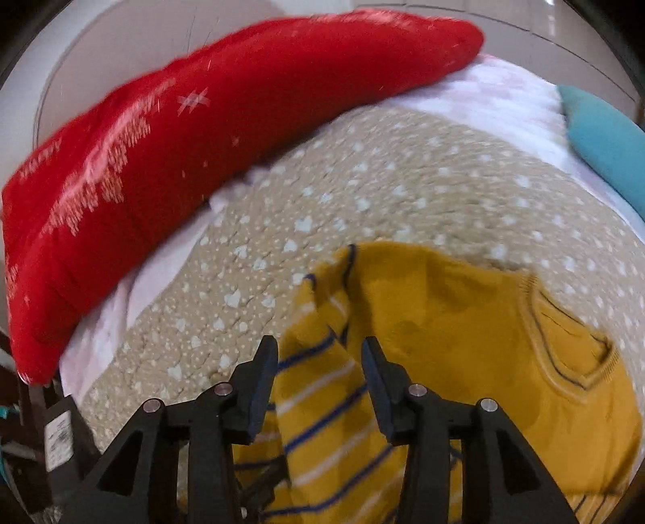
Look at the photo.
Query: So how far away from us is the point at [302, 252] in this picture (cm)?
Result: 23.8
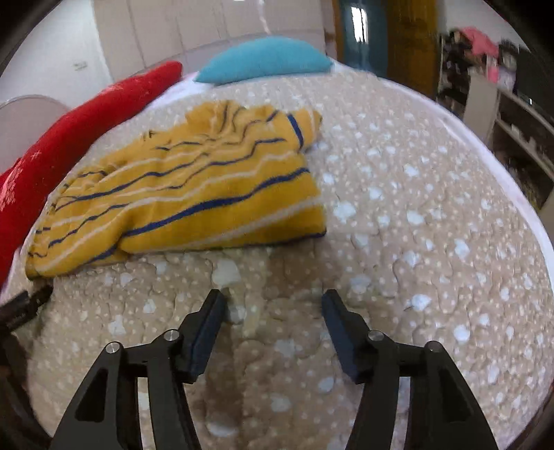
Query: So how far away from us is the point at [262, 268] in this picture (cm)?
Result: 14.0
